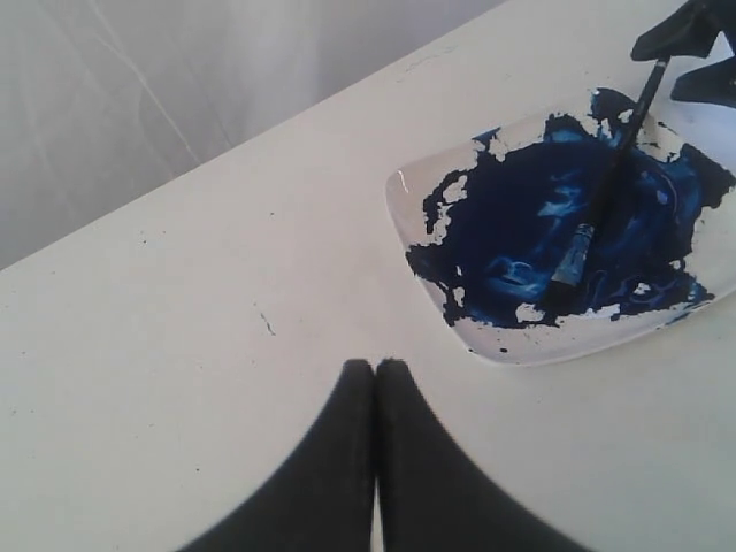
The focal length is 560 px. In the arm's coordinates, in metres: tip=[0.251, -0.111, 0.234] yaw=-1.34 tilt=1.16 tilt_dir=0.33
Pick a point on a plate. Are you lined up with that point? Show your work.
Plate: pixel (518, 344)
Where the gripper would land if lowered straight down: below the image
Offset right in the image ≈ 0.051 m
Offset up in the image ≈ 0.167 m
Image right, in the arm's axes = (cos(yaw), sin(yaw)) = (cos(-1.34), sin(-1.34)) = (0.229, -0.973)
Image up, in the arm's axes = (-sin(yaw), cos(yaw)) = (0.973, 0.229)
Move = offset right × image right + offset up × image up = 0.051 × (0.229, -0.973) + 0.167 × (0.973, 0.229) = (0.174, -0.011) m
Target = tip + move = (0.251, -0.111) + (0.174, -0.011) = (0.425, -0.122) m
Distance to move = √(0.174² + (-0.011)²) = 0.174 m
Lined up (within 0.02 m)? 0.174 ≥ 0.02, so no
